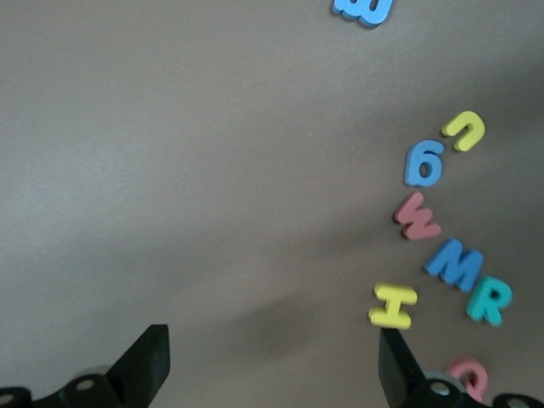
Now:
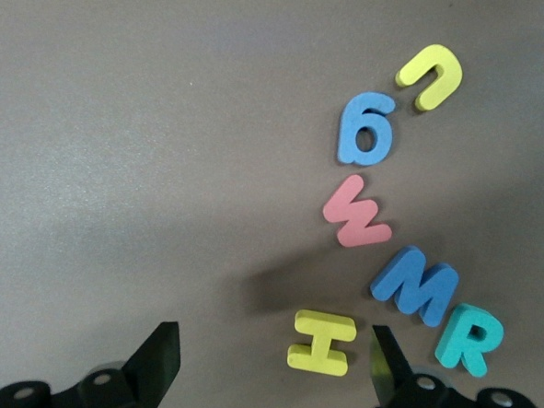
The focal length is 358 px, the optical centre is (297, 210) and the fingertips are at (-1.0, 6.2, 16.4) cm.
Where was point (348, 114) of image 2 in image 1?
[414, 154]
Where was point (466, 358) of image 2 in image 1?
[488, 313]
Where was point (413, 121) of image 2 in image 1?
[454, 157]
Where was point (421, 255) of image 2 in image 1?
[459, 244]
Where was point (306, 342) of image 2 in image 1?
[381, 306]
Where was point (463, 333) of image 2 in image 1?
[486, 296]
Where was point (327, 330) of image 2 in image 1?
[397, 296]
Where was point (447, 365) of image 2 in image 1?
[475, 318]
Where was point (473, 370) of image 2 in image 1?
[493, 322]
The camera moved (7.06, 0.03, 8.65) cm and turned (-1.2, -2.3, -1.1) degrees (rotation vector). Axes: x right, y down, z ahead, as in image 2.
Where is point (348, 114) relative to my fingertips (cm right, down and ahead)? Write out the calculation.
In image 1: (414, 154)
Lens distortion: small
Corrected for the turn = (414, 154) rotated by (1.2, 2.3, 1.1) degrees = (432, 148)
Shift in x = 432 - 348 = 84 px
Pixels from centre = 432 - 297 = 135 px
Depth = (focal length · move right - pixels from centre · move ahead) / shift = (358 · 7.06 - 135 · 8.65) / 84 = (2527.48 - 1167.75) / 84 = 1359.73 / 84 = 16.2 cm
Right of the camera = (x - centre x) · depth / focal length = (348 - 297) · 16.2 / 358 = 2.3 cm
Down from the camera = (y - centre y) · depth / focal length = (114 - 210) · 16.2 / 358 = -4.3 cm
From the fingertips = (right, down, depth) - fingertips = (2.3, -4.3, 16.2) - (-1.0, 6.2, 16.4) = (3.3, -10.5, -0.2) cm
If I closed now, would that point be between the fingertips? no
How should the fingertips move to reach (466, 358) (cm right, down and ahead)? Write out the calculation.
In image 1: (488, 313)
Lens distortion: small
Corrected for the turn = (488, 313) rotated by (1.2, 2.3, 1.1) degrees = (504, 311)
Shift in y = 311 - 358 = -47 px
Pixels from centre = 311 - 210 = 101 px
Depth = (focal length · move down - pixels from centre · move ahead) / shift = (358 · 0.03 - 101 · 8.65) / (-47) = (10.74 - 873.65) / (-47) = -862.91 / (-47) = 18.4 cm
Right of the camera = (x - centre x) · depth / focal length = (466 - 297) · 18.4 / 358 = 8.7 cm
Down from the camera = (y - centre y) · depth / focal length = (358 - 210) · 18.4 / 358 = 7.6 cm
From the fingertips = (right, down, depth) - fingertips = (8.7, 7.6, 18.4) - (-1.0, 6.2, 16.4) = (9.7, 1.4, 2.0) cm
If I closed now, would that point be between the fingertips? no
